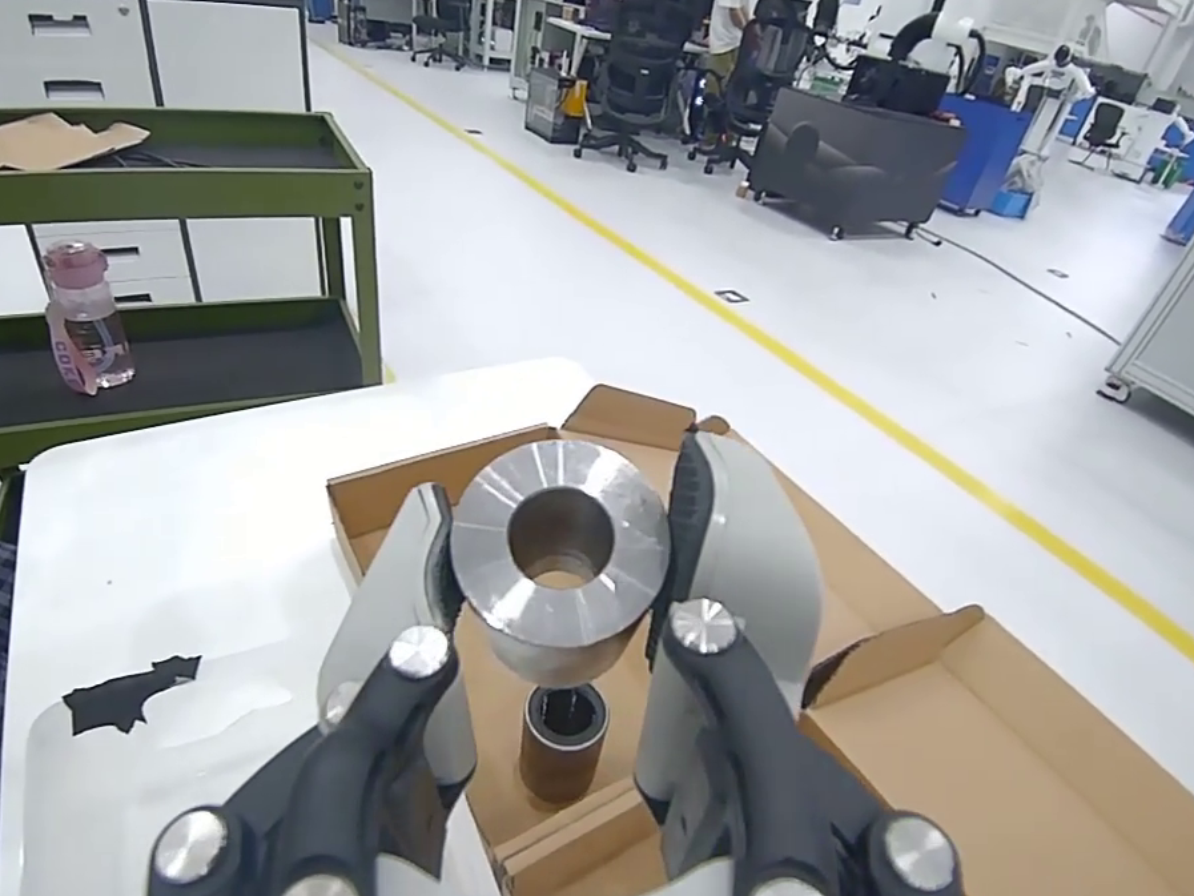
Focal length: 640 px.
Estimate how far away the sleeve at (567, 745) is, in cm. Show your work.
Actual span ≈ 4.7 cm
Edges: (521, 740), (601, 749)
Span in the image = sqrt((601 - 521)^2 + (749 - 740)^2) = 81 px
Depth = focal length * actual span / span in the image = 640 * 4.7 / 81 = 37.1 cm
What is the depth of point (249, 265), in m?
1.944
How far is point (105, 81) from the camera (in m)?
1.393
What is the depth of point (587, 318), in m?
2.232
